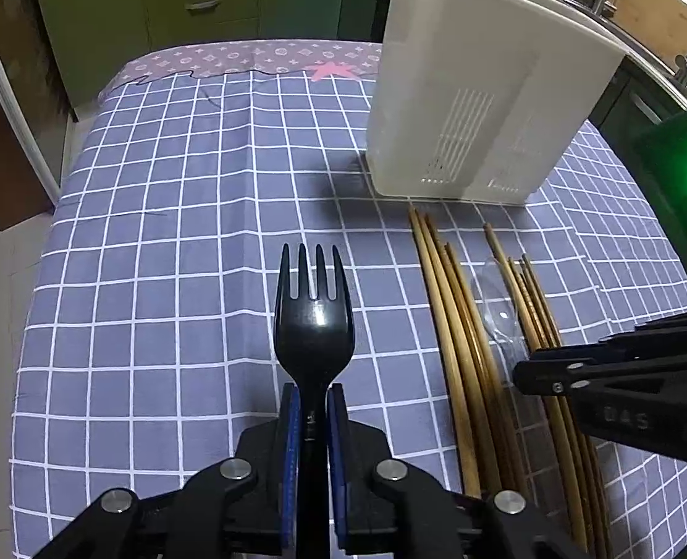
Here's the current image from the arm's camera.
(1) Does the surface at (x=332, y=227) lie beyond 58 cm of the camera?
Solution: No
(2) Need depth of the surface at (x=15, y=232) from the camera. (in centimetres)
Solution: 99 cm
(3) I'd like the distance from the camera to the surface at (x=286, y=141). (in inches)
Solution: 11 in
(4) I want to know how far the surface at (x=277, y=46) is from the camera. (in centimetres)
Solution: 37 cm
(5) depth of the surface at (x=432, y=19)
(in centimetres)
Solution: 15 cm
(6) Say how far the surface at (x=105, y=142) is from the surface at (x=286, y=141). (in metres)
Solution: 0.16 m
